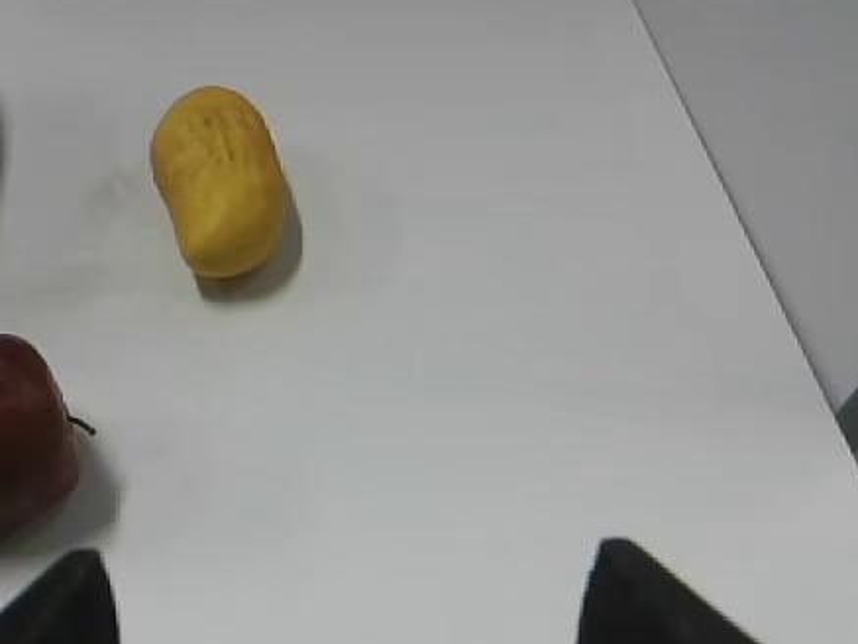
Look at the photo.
### Sweeping your eyes across from the left edge, would the orange-yellow oblong fruit @ (x=218, y=177) be seen after or before the midpoint?
Before.

### Which side, left or right, should the arm veer to avoid clipping the orange-yellow oblong fruit @ (x=218, y=177)?
Right.

